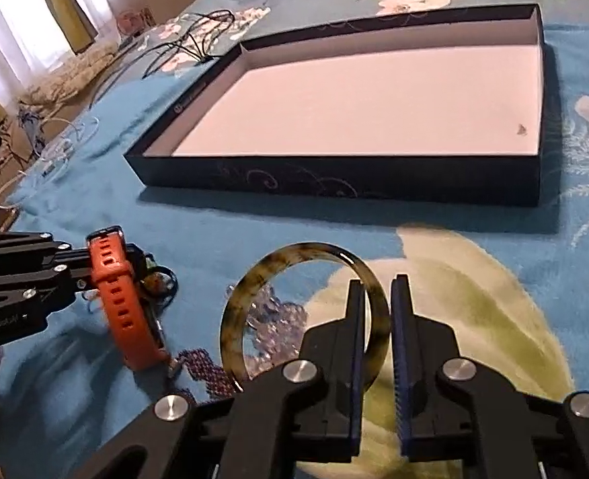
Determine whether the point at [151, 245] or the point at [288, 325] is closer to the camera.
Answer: The point at [288, 325].
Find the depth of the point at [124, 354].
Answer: About 0.173 metres.
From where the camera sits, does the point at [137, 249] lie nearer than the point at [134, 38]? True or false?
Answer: True.
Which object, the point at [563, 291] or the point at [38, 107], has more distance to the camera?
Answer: The point at [38, 107].
